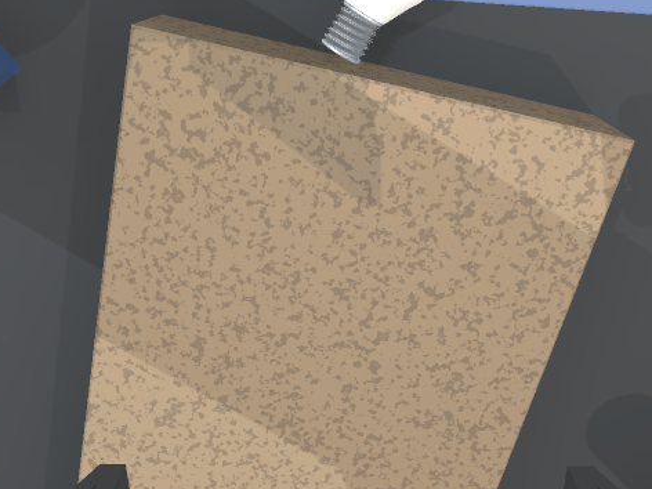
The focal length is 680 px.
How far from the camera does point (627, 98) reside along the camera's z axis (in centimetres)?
19.0

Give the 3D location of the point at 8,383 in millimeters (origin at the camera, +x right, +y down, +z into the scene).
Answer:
(-108, 47, 233)

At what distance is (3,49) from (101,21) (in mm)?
29

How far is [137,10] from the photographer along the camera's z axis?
184 millimetres

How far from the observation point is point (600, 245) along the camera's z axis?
208 mm

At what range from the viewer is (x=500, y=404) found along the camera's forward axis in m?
0.195

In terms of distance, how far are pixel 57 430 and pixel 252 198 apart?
12.7 centimetres

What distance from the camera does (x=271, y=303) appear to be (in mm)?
184

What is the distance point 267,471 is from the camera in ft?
0.679

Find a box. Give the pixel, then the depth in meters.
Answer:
[328,290], 0.182 meters

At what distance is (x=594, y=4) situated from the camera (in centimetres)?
18.1

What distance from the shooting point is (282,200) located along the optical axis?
0.566ft

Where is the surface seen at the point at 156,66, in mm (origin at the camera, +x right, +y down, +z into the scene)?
(-40, -42, 160)
